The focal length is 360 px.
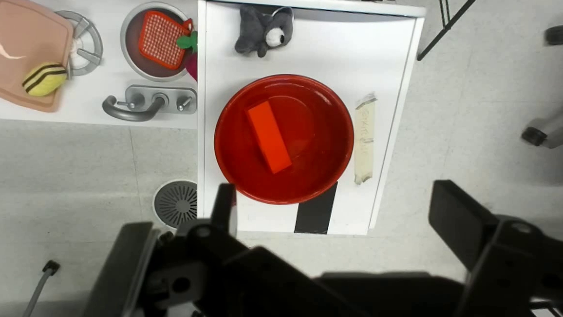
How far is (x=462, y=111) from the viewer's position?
1379mm

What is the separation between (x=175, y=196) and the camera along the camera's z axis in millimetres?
1395

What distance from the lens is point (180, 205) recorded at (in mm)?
1410

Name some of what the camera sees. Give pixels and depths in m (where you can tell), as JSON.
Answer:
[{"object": "tape", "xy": [365, 140], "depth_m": 0.463}, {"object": "magenta toy", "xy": [192, 65]}, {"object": "black strip", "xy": [317, 213], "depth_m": 0.498}]

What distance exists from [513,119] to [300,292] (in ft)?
5.289

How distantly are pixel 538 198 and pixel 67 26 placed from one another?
181.8cm

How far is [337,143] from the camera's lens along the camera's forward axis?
1.380 feet

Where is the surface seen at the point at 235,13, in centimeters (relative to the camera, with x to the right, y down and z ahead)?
(-5.1, -16.1, 39.4)

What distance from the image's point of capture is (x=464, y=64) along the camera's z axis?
130.6cm

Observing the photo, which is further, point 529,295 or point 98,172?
point 98,172

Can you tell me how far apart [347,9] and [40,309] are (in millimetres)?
1901

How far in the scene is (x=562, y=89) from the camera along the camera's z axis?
138.0 cm

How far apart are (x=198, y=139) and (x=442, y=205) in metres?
0.345

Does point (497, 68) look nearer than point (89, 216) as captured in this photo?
Yes

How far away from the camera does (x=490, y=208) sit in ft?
5.170

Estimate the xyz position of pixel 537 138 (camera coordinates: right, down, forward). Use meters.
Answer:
(0.980, -0.076, 1.401)

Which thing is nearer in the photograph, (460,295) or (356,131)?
(460,295)

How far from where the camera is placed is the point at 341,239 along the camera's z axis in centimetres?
158.3
